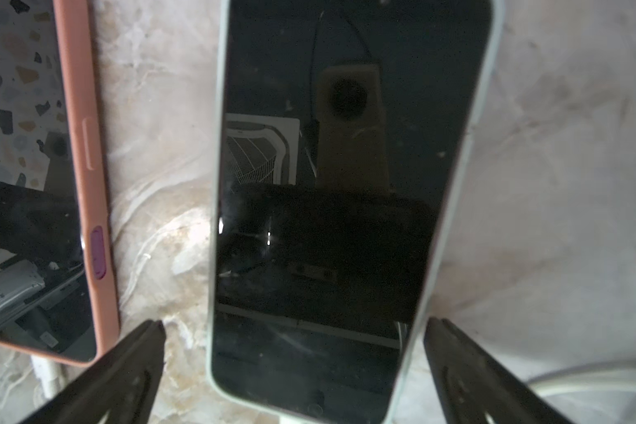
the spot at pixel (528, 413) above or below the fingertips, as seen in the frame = Below
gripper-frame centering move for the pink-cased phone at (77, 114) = Left 7.4 cm, up 6.4 cm
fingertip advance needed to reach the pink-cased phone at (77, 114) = 2.7 cm
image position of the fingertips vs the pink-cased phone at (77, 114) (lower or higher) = Lower
